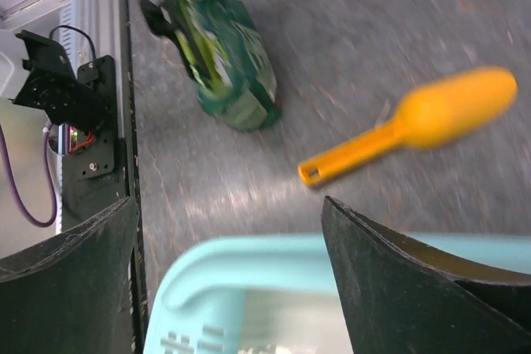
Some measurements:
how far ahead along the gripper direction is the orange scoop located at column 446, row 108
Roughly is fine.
16 centimeters

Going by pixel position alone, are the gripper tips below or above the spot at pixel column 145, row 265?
above

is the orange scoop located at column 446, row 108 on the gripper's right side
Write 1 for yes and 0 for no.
1

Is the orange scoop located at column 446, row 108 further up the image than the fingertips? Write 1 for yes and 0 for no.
1

